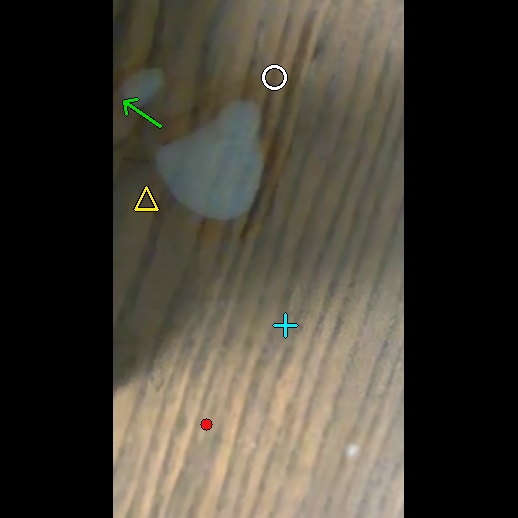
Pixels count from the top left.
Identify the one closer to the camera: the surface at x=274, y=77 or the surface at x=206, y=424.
The surface at x=274, y=77
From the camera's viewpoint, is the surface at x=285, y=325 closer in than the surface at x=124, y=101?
No
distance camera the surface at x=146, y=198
Around 0.137 metres
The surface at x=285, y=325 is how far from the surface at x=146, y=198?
Around 0.049 metres
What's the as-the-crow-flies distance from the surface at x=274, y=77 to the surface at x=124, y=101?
Around 0.035 metres
